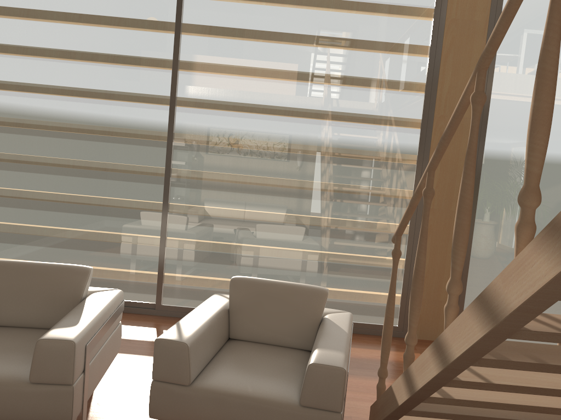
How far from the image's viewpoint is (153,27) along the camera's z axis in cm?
409

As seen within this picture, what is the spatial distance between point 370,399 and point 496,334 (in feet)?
6.35

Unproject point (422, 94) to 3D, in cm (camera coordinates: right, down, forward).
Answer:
(120, -98, 411)

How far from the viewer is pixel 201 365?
2.35 m

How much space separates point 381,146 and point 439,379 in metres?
2.70

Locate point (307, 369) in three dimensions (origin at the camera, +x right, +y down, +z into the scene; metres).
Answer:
(0.12, 0.70, 2.11)

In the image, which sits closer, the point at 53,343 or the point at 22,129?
the point at 53,343

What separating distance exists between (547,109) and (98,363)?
2322mm

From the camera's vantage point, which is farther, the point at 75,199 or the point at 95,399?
the point at 75,199

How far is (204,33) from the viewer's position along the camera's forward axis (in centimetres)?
407

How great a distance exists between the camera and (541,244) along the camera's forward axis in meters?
1.10

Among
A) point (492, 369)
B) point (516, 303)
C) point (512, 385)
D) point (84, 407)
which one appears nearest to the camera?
point (516, 303)

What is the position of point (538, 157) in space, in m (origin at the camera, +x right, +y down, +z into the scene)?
(0.64, -0.13, 1.20)

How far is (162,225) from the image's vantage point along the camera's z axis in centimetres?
422

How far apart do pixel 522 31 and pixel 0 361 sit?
173 inches

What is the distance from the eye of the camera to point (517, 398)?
2.11 meters

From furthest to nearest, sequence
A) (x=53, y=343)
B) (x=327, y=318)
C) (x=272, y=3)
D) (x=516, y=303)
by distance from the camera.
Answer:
(x=272, y=3) > (x=327, y=318) > (x=53, y=343) > (x=516, y=303)

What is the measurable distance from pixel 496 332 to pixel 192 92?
337 centimetres

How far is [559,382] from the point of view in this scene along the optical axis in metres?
1.89

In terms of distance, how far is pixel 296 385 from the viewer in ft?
7.51

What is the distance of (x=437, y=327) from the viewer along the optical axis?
429 centimetres

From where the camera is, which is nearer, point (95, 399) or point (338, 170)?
point (95, 399)

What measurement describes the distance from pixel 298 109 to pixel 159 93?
119cm
